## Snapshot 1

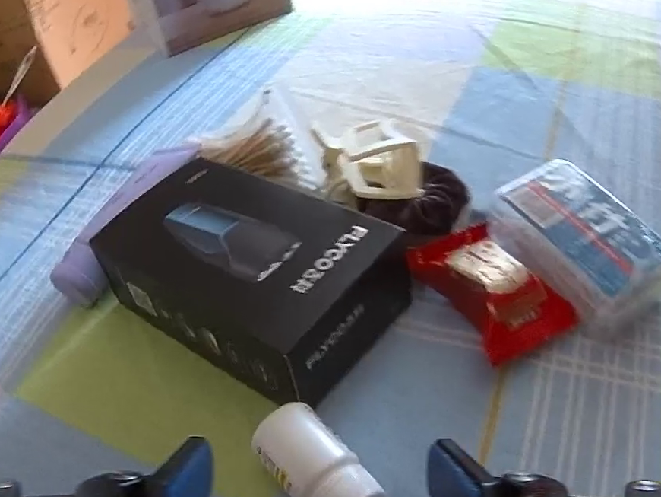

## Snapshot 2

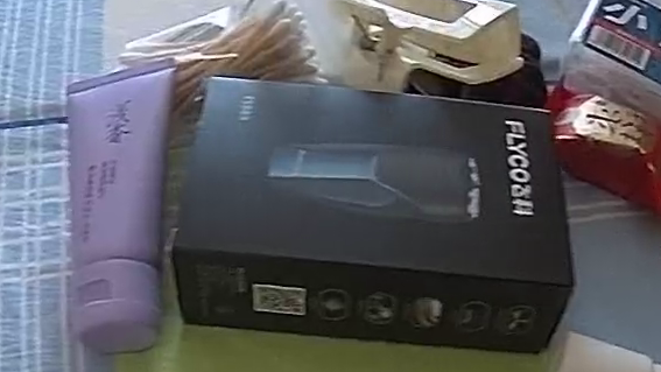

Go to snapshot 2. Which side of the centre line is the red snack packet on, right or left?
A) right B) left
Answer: A
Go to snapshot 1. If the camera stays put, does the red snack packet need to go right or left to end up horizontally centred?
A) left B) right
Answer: A
